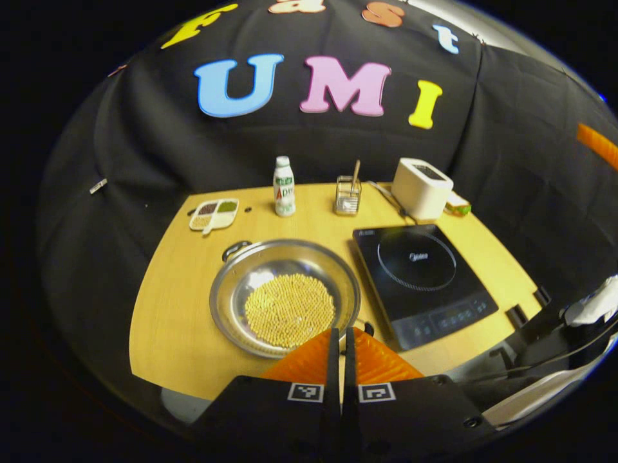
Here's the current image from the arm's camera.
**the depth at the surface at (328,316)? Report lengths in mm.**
341 millimeters.

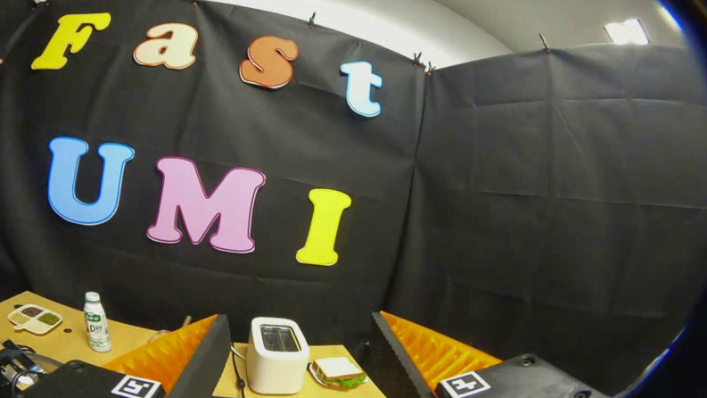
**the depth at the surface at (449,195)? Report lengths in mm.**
1143 millimeters.

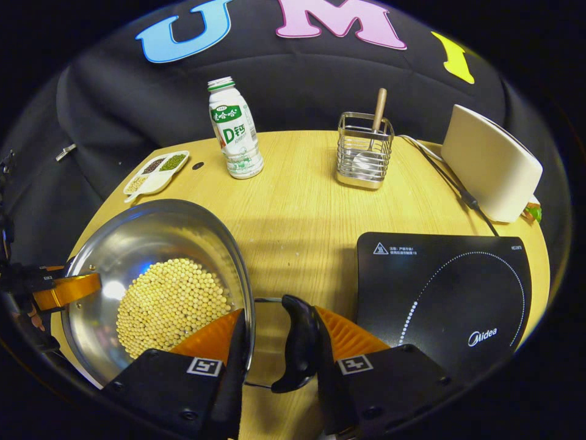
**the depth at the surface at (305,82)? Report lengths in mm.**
424 millimeters.

